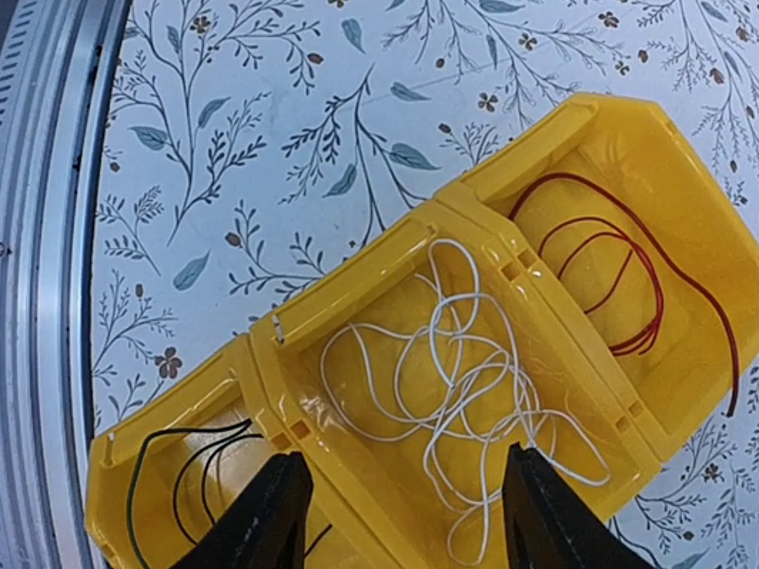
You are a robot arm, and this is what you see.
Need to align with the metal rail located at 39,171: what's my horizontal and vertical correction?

26.0 centimeters left, 0.0 centimeters up

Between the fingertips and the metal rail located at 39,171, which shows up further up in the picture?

the metal rail located at 39,171

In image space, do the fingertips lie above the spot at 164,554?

yes

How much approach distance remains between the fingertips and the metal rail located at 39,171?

21.4 centimeters

